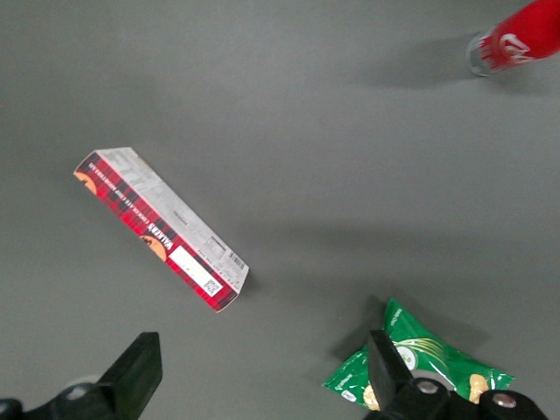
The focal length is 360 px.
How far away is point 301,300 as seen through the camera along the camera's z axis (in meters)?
0.520

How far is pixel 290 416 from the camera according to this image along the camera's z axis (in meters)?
0.565

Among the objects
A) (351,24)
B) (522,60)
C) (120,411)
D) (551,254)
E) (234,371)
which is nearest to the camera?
(120,411)

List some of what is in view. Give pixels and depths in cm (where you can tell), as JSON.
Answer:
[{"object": "green chips bag", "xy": [418, 373]}, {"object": "red bottle", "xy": [524, 34], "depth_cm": 32.8}, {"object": "red cookie box", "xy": [161, 228], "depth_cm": 42.3}]

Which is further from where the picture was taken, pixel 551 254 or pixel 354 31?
pixel 551 254

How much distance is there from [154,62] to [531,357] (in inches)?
26.48

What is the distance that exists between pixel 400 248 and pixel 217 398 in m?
0.376

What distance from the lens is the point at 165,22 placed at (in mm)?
456

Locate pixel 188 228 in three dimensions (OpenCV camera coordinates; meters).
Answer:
(-0.116, 0.024, 0.458)

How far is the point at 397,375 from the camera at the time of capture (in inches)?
4.36

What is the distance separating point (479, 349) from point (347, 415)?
0.749 feet

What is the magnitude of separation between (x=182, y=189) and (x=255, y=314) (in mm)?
212

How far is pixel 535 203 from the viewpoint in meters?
0.463

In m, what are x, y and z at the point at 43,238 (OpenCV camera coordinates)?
(-0.351, 0.043, 0.534)

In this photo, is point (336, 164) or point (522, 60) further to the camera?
point (336, 164)

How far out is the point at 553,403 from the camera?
0.522 meters

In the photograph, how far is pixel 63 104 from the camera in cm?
48.9

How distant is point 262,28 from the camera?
0.448 metres
